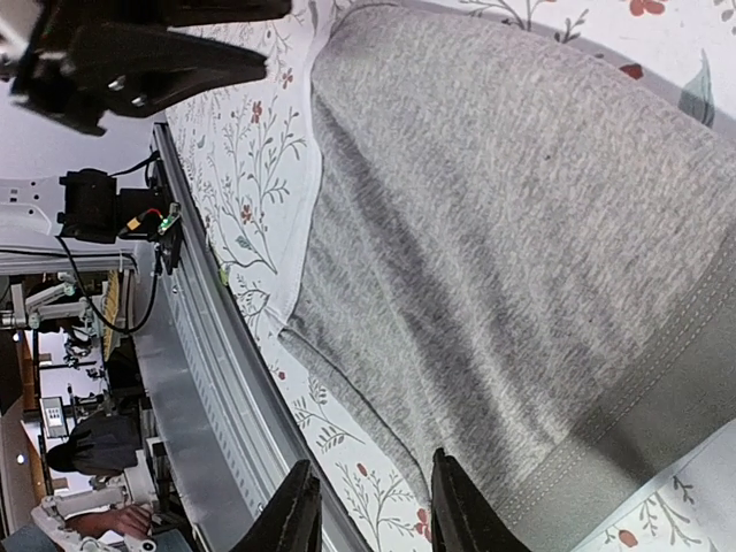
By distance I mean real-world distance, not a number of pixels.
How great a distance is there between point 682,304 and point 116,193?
551mm

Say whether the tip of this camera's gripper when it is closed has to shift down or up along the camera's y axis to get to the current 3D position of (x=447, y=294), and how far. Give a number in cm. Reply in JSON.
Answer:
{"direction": "up", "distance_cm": 4.5}

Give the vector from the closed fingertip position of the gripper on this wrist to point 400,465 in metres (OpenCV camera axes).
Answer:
(0.013, 0.038, 0.076)

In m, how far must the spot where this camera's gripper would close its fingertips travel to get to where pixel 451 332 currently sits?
0.059

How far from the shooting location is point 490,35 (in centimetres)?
10.9

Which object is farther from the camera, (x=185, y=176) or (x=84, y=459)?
(x=84, y=459)

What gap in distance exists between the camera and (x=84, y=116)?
0.137 meters

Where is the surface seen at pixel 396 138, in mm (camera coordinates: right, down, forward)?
(10, -52, 146)

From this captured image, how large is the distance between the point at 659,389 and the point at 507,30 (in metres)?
0.117

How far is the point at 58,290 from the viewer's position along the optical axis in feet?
3.413

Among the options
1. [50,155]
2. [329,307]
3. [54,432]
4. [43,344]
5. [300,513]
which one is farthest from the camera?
[43,344]

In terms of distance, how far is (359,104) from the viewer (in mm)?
157

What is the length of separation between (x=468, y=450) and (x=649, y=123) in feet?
0.398

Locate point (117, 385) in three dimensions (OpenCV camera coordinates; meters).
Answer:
(-2.062, 0.918, 2.663)

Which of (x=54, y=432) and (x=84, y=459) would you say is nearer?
(x=84, y=459)

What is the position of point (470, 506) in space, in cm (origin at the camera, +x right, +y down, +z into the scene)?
(2.0, 4.7, 6.7)

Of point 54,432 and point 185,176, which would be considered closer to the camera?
point 185,176

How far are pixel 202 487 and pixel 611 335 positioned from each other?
55.1cm

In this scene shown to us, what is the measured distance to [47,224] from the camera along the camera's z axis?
1.139ft

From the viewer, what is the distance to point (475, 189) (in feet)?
0.407

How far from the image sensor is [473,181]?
0.124m

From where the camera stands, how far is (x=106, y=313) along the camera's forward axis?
801 millimetres

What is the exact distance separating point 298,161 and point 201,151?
8.04 inches

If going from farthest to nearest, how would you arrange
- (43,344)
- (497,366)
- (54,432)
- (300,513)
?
1. (43,344)
2. (54,432)
3. (497,366)
4. (300,513)

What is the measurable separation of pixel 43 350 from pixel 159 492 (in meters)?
3.652

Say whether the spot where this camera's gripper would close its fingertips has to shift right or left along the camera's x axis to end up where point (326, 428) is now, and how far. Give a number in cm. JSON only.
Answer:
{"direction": "left", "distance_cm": 2.7}

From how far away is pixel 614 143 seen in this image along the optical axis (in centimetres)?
8.6
